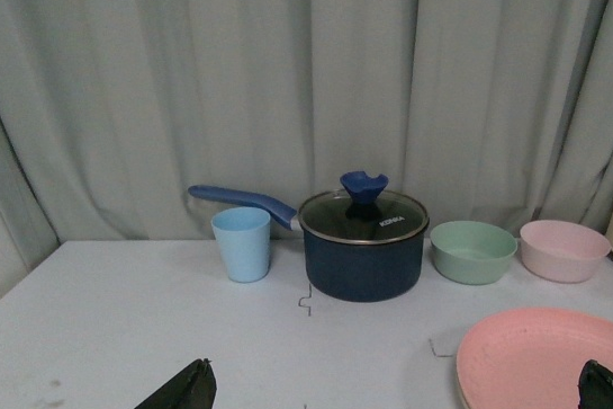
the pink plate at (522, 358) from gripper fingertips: 40.6 cm
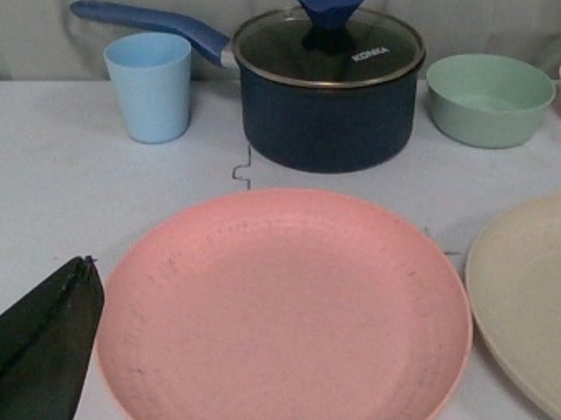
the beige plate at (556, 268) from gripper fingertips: 40.5 cm
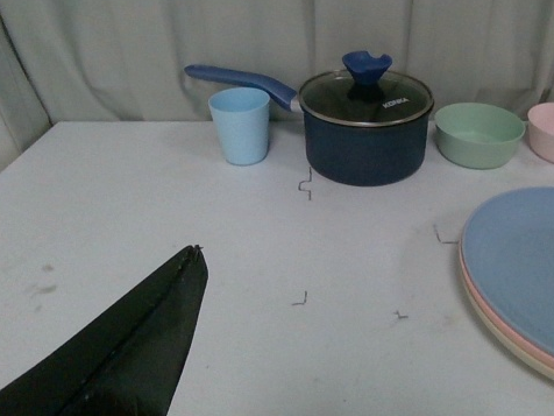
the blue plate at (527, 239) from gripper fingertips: 41.1 cm
